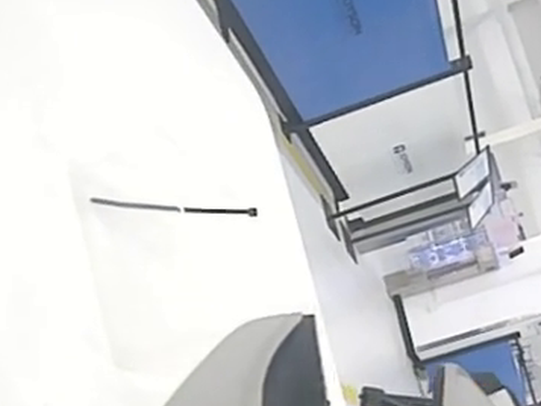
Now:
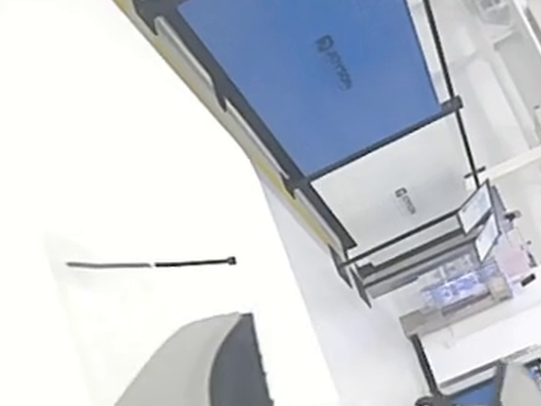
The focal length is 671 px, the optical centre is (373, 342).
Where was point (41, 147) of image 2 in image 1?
[68, 71]
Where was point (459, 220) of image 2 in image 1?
[455, 184]
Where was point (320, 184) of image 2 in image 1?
[318, 131]
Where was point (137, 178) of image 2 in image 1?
[157, 112]
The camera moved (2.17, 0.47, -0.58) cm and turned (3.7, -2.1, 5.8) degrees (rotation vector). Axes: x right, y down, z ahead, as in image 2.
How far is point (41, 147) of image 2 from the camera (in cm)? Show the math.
Match in image 1: (68, 71)
Lens distortion: small
Corrected for the turn = (68, 71) rotated by (-3.7, 2.1, -5.8) degrees = (81, 153)
Parallax in x = 81 - 41 = 40 px
Pixels from centre = 81 - 373 = -292 px
Depth = (focal length × move right - pixels from centre × move ahead) / parallax = (671 × 2.17 - (-292) × (-0.58)) / 40 = (1456.07 - 169.36) / 40 = 1286.71 / 40 = 32.2 cm
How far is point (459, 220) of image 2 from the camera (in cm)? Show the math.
Match in image 1: (455, 184)
Lens distortion: small
Corrected for the turn = (455, 184) rotated by (-3.7, 2.1, -5.8) degrees = (465, 220)
Parallax in x = 465 - 459 = 6 px, too small to triangulate
Estimated depth ≈ 347.8 cm
